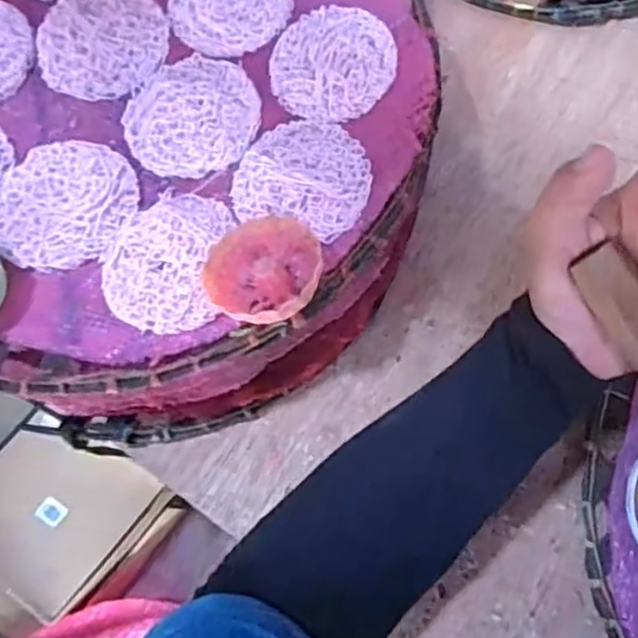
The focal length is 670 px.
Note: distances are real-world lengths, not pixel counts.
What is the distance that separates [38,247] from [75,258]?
2.1 cm

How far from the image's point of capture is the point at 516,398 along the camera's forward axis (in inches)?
12.32

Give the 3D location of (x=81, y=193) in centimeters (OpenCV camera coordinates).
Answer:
(-13.0, -7.6, 42.0)

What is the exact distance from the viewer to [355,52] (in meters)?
0.405

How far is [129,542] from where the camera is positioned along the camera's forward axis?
1.213 m

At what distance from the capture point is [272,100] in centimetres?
41.7

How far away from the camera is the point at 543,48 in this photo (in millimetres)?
496

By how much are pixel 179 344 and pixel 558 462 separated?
0.238m

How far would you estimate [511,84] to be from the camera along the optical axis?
491mm

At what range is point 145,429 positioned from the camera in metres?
0.467

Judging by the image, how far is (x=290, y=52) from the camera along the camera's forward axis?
419 millimetres

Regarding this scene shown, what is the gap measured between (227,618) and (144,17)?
35.2 cm

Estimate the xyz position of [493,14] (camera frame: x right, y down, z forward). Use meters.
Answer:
(0.144, -0.254, 0.512)

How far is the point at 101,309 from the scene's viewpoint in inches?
15.81

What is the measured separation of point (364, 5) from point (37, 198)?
0.739 ft

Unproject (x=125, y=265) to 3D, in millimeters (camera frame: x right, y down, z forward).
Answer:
(-100, -33, 402)
